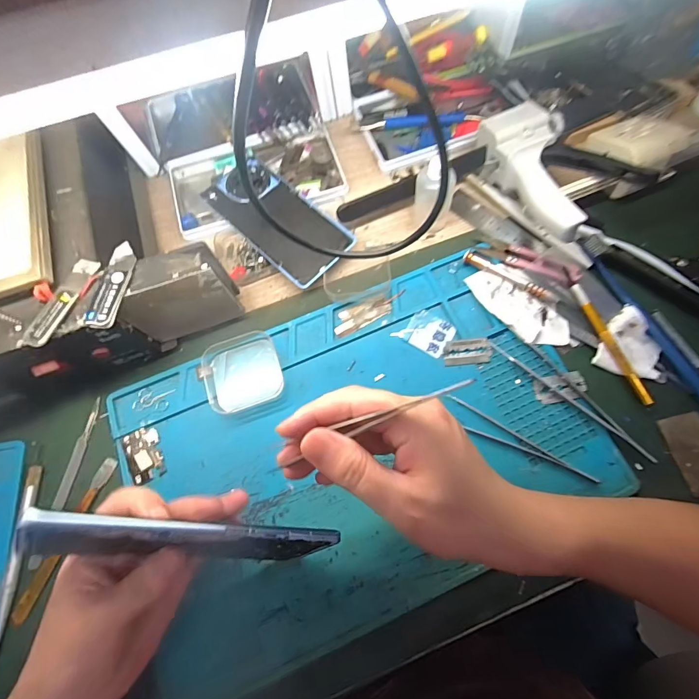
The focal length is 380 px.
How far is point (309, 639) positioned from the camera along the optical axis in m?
0.280

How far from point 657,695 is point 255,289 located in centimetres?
66.4

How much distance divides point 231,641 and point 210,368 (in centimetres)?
20.4

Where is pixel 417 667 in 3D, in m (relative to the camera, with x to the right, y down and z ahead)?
(0.072, 0.328, 0.401)

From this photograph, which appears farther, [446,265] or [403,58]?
[403,58]

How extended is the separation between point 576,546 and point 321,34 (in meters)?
0.472

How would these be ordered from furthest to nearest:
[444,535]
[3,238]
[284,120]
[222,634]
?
[284,120] → [3,238] → [222,634] → [444,535]

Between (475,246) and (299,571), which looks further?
(475,246)

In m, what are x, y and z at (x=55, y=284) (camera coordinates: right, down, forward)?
(-0.212, -0.048, 0.290)

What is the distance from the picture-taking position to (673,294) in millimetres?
320

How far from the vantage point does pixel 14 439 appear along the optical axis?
350 millimetres

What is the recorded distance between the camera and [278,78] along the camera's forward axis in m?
0.439

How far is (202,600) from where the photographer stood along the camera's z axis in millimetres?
299

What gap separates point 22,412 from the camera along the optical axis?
1.112 feet

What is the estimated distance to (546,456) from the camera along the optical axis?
0.294 metres

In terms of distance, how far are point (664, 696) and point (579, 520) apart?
1.463ft

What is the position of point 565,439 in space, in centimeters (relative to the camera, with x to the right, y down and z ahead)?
(17.8, 7.3, 30.1)

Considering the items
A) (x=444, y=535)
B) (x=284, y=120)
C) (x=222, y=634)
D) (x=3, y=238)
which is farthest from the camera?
(x=284, y=120)

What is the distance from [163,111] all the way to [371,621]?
0.560 m

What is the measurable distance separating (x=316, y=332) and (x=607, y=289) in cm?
26.9

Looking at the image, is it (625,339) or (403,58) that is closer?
(625,339)

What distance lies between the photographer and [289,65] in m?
0.442

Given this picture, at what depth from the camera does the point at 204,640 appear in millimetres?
290
